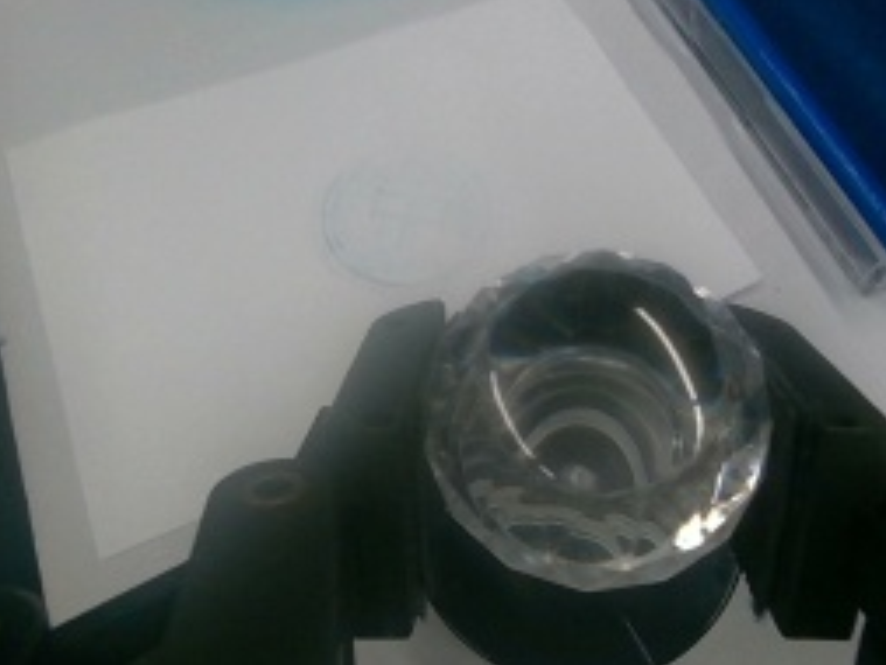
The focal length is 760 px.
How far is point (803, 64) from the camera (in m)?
0.183
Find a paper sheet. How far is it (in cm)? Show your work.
Location: (208, 239)
Edges: (54, 357), (640, 106)
Apparent size = sqrt((640 - 54)**2 + (357 - 106)**2) = 637 px
Real size ~ 14.7 cm
Depth = focal length * real size / apparent size = 760 * 14.7 / 637 = 17.5 cm
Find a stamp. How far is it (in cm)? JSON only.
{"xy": [597, 411], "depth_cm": 8.9}
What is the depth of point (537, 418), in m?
0.089
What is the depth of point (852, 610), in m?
0.080
